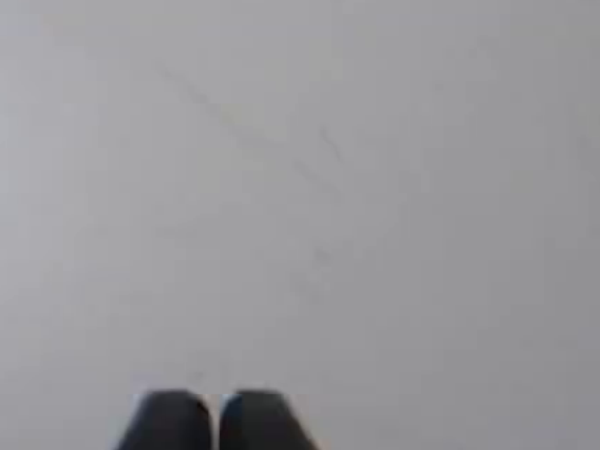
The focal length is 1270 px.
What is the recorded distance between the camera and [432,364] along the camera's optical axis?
273mm

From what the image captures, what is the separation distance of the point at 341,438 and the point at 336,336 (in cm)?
2.1

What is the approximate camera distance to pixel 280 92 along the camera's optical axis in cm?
28.3

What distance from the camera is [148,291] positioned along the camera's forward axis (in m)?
0.27

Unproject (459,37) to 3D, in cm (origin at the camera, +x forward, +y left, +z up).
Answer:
(29.3, -3.7, 4.3)

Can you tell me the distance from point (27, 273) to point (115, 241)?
0.02m

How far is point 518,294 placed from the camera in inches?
10.99

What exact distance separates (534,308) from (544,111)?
46mm

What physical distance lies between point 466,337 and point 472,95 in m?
0.06

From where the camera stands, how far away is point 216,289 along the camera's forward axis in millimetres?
270

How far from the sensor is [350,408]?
0.27 meters

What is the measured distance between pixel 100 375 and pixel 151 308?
0.02 metres

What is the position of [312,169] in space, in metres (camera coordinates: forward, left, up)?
(0.280, -0.003, 0.012)

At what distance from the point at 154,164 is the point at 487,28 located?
8.4 cm

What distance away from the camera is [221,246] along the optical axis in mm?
272

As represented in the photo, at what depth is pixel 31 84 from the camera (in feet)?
0.90

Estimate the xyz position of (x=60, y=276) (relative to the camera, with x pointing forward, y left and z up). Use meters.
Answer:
(0.266, 0.051, -0.011)

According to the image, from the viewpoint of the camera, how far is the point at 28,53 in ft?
0.91
